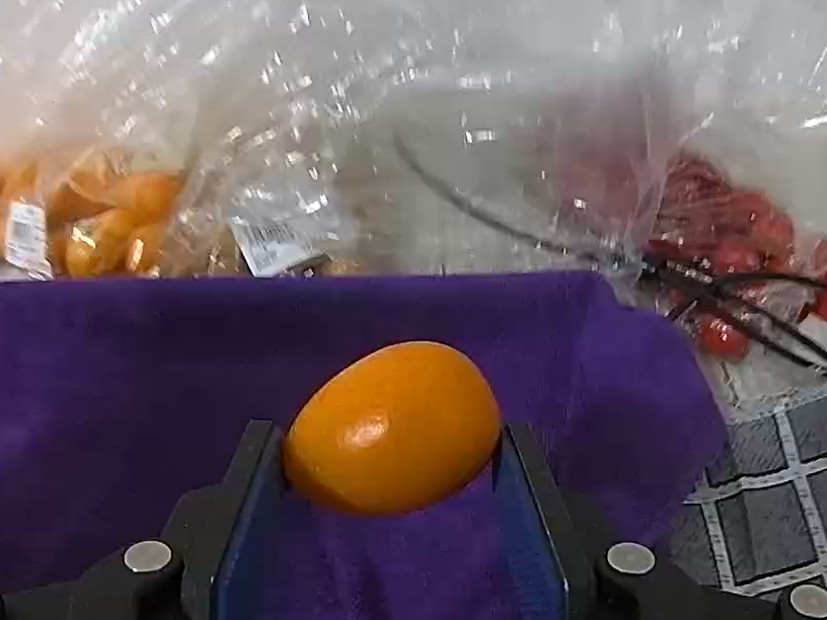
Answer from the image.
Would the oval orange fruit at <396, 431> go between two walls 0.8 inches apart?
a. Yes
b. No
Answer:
b
